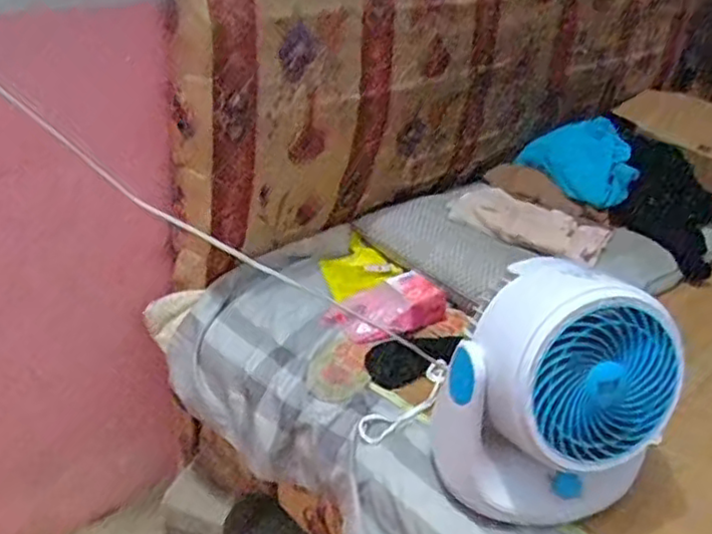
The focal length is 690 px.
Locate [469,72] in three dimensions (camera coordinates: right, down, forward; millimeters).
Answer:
(200, -343, 1219)

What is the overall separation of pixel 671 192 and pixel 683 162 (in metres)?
0.09

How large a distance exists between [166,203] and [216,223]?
0.07 metres

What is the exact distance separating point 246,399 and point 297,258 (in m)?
0.31

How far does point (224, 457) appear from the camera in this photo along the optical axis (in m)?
1.10

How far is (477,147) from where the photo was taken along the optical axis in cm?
140.3

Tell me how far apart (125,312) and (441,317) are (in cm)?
46.2

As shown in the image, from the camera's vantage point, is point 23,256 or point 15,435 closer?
point 23,256

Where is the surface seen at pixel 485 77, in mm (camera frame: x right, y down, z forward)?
(238, -347, 1267)

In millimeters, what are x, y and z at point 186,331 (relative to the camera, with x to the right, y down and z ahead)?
(-236, 90, 962)

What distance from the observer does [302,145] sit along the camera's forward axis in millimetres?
1005

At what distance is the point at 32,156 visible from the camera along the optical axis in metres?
0.81

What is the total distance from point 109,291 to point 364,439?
0.43m

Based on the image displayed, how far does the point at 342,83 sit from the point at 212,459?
62.4cm

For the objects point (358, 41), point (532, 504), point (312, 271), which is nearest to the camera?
point (532, 504)

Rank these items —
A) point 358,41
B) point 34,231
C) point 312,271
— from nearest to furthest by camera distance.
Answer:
point 34,231 → point 358,41 → point 312,271

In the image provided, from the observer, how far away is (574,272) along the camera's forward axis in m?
0.67

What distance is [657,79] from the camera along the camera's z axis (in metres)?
1.50

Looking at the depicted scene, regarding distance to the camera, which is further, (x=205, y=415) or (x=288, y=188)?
(x=288, y=188)

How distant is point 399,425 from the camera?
0.84 metres

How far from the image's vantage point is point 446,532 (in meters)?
0.72

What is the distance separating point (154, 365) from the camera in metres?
1.08

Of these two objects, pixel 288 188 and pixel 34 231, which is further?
pixel 288 188
